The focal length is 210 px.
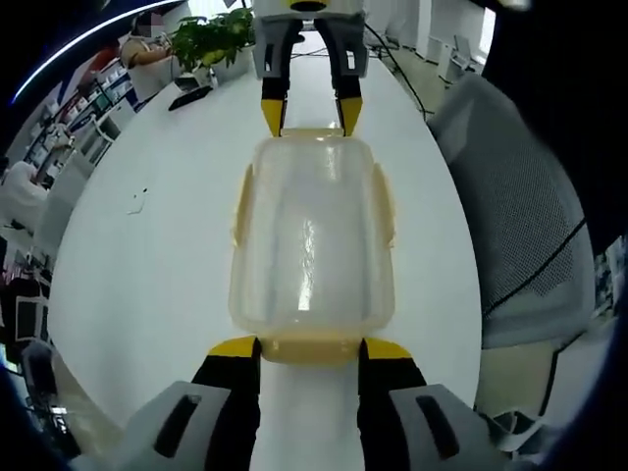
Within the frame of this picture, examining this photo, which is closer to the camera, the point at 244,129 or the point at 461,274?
the point at 461,274

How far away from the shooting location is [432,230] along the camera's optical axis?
23.9 cm

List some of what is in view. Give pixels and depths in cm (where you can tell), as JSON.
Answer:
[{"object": "box", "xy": [312, 243]}, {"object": "desk", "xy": [157, 255], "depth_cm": 25.7}]

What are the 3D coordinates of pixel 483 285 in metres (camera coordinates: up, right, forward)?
(-0.065, 0.261, 0.229)

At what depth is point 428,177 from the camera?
0.905 feet

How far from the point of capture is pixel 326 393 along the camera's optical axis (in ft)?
0.57

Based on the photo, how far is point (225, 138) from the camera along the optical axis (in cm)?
35.3

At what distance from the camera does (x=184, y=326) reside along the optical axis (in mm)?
212

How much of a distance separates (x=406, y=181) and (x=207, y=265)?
0.986 feet

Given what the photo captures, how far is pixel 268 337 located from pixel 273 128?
174 mm

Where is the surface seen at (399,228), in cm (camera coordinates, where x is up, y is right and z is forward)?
(1.8, 11.1, 24.3)

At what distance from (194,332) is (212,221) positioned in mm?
153

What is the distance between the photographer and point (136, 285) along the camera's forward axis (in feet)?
0.79

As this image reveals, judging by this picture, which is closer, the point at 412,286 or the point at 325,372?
the point at 325,372

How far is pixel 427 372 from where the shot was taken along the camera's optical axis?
17.0cm

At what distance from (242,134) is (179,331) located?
35.4cm

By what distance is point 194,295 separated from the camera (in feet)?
0.75

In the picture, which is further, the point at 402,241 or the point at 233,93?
the point at 233,93
